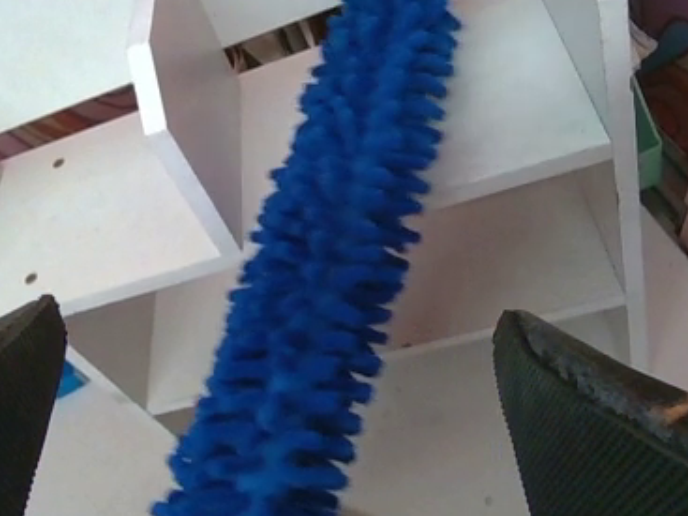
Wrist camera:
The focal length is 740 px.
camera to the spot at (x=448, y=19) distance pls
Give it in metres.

Approximately 0.378 m.

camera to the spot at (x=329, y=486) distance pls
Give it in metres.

Approximately 0.286 m.

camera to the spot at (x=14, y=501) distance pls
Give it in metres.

Approximately 0.121 m.

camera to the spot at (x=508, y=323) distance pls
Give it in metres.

Approximately 0.147 m.

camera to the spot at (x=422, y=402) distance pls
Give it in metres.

Approximately 0.572 m.

